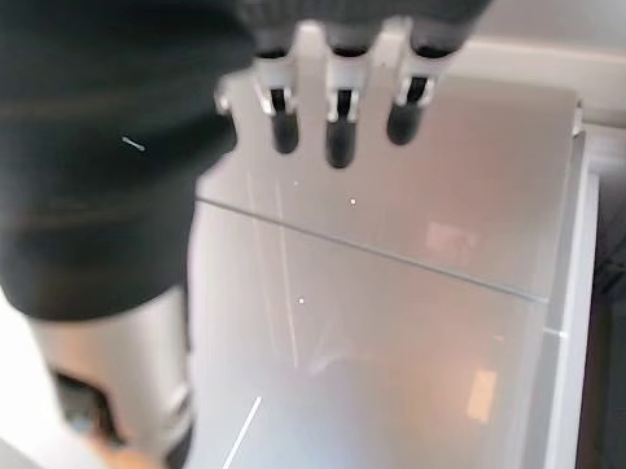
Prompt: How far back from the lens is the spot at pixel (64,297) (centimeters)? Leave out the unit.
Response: 6.2

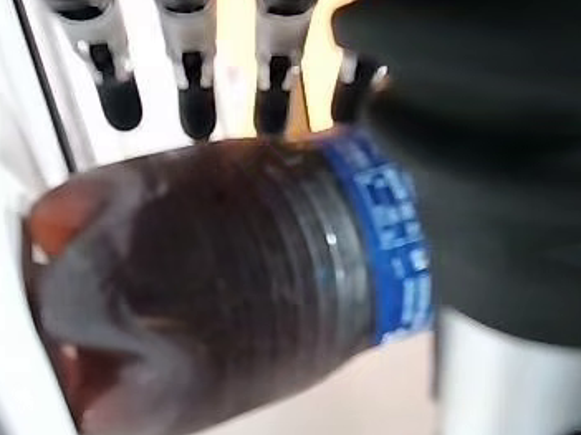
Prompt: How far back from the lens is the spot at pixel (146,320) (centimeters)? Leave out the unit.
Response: 9.9

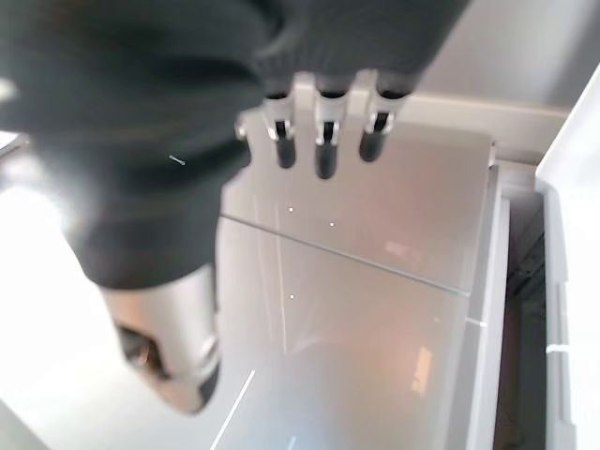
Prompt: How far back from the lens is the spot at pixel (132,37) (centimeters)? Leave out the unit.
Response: 4.5

